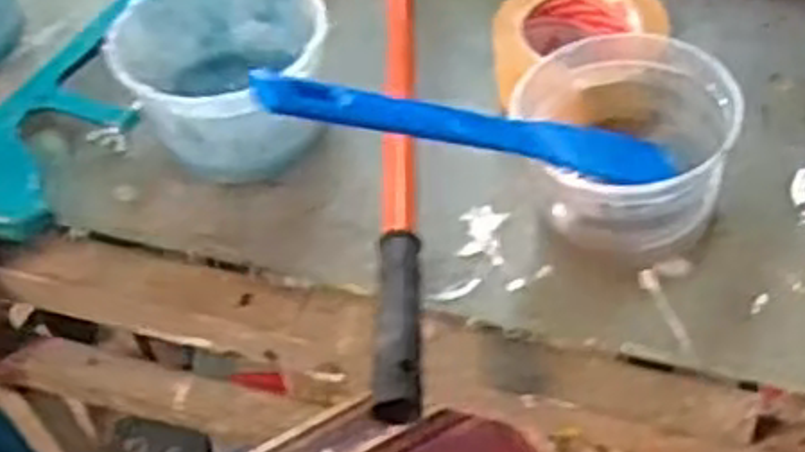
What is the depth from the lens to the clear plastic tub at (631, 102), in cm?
68.7
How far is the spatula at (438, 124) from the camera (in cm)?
61.6
